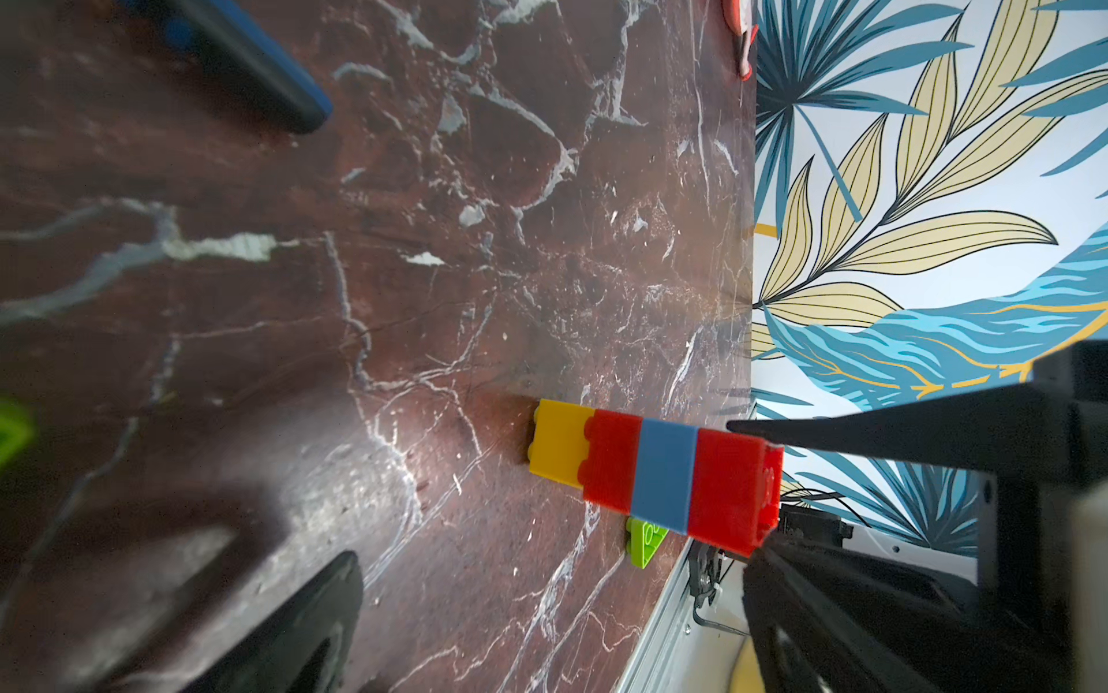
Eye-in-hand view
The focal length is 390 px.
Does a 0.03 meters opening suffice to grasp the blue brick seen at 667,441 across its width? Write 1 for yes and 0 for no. 1
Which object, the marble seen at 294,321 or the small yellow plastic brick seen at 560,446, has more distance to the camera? The small yellow plastic brick
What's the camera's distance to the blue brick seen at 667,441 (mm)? 131 millimeters
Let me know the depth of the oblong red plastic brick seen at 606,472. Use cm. 14.3 centimeters
